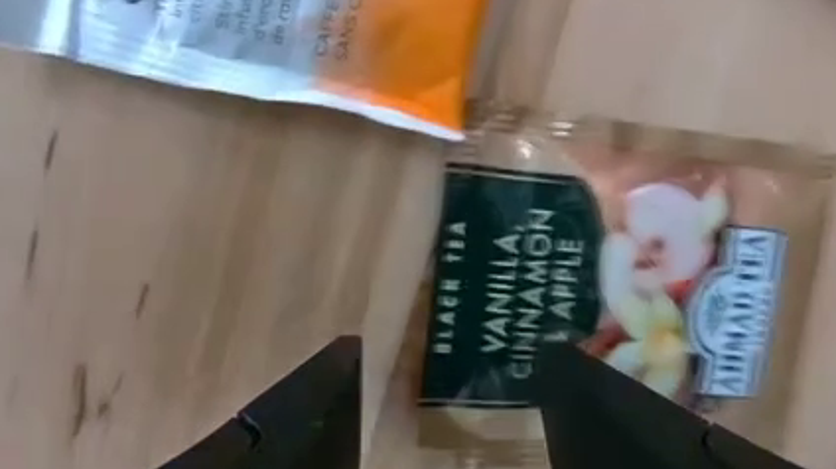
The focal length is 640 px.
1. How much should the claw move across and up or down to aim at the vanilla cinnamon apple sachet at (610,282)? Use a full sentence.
The planar move that aligns the end effector with the vanilla cinnamon apple sachet at (610,282) is 1.1 inches right and 0.5 inches up.
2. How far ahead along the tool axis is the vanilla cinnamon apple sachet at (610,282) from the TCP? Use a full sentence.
Along where the gripper points, the separation between its tips and the vanilla cinnamon apple sachet at (610,282) is 0.5 inches.
